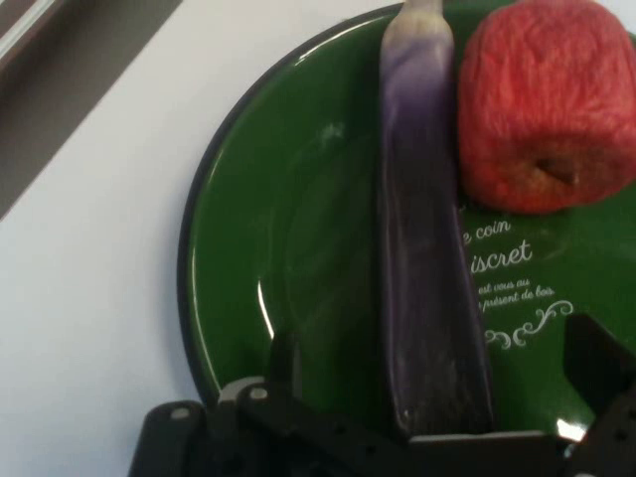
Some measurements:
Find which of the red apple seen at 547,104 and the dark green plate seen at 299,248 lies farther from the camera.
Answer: dark green plate
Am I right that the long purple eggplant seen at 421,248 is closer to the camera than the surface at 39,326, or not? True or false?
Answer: true
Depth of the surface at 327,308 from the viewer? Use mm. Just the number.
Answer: 234
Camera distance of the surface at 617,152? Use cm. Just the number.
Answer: 20.4
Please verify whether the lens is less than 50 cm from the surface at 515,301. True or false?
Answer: true
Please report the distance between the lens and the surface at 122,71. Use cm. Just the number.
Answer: 28.3
